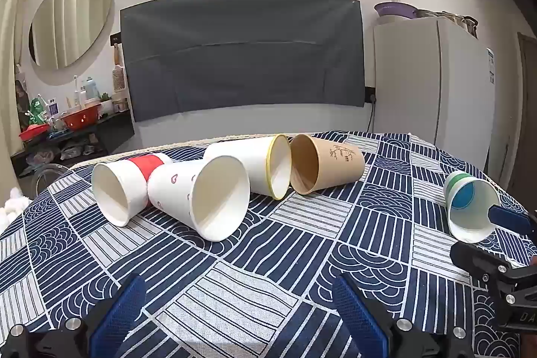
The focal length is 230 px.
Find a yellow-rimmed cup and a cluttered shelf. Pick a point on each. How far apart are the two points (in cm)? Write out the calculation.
Yellow-rimmed cup: at (261, 169), depth ≈ 22.2 cm
Cluttered shelf: at (70, 124), depth ≈ 67.3 cm
Difference across the image ≈ 73.1 cm
Depth difference = 67.3 - 22.2 = 45.1 cm
Distance = √(difference across the image² + depth difference²) = √(73.1² + 45.1²) = 85.9 cm
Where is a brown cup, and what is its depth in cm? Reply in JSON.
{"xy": [329, 163], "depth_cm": 23.3}
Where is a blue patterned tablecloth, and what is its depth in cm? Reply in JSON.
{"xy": [239, 304], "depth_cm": 15.0}
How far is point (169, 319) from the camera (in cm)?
14.0
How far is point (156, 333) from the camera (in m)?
0.131
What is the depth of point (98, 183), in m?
0.234
